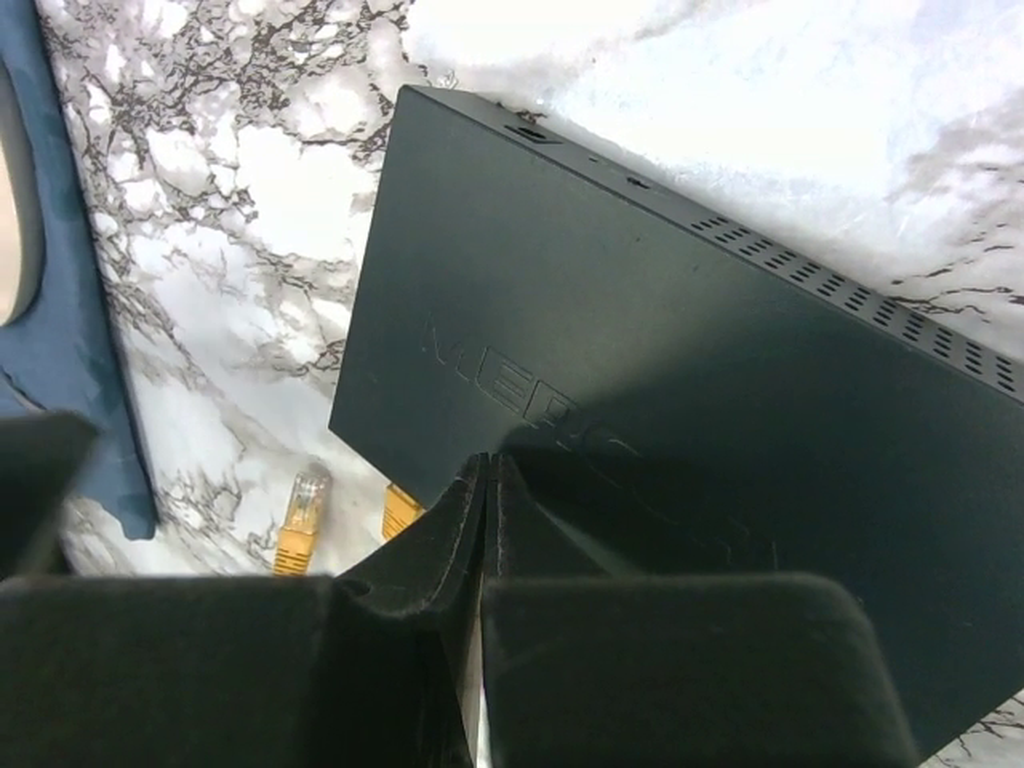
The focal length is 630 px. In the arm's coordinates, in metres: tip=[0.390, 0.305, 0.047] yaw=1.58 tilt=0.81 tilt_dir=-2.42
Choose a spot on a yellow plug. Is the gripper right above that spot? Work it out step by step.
Yellow plug: at (296, 540)
Where the gripper would land: (555, 433)
Offset right in the picture ≈ -0.111 m
Offset up in the picture ≈ -0.064 m
Picture right, in the arm's axes = (cos(yaw), sin(yaw)) = (cos(1.58), sin(1.58)) = (-0.009, 1.000)
Picture up, in the arm's axes = (-sin(yaw), cos(yaw)) = (-1.000, -0.009)
Move = offset right · picture right + offset up · picture up = -0.111 · (-0.009, 1.000) + (-0.064) · (-1.000, -0.009) = (0.065, -0.110) m
New position = tip + move = (0.390, 0.305) + (0.065, -0.110) = (0.455, 0.195) m
Distance to move = √(0.065² + (-0.110)²) = 0.128 m
Lined up (within 0.02 m)? 0.128 ≥ 0.02, so no
